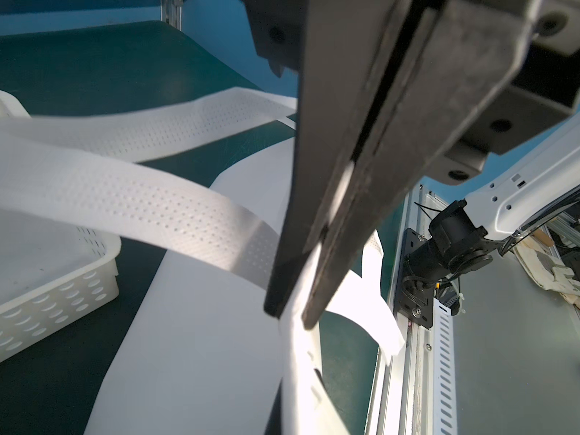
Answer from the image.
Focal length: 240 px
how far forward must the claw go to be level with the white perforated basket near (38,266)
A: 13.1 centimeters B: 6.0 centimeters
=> A
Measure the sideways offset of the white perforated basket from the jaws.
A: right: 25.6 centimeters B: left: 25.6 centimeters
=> B
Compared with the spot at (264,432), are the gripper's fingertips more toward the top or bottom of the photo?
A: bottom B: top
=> B
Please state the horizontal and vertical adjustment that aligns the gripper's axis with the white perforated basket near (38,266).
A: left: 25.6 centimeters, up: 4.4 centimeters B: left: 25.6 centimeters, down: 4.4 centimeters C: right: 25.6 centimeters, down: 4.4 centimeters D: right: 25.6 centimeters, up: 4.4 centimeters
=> B
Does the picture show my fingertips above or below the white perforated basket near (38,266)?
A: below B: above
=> A
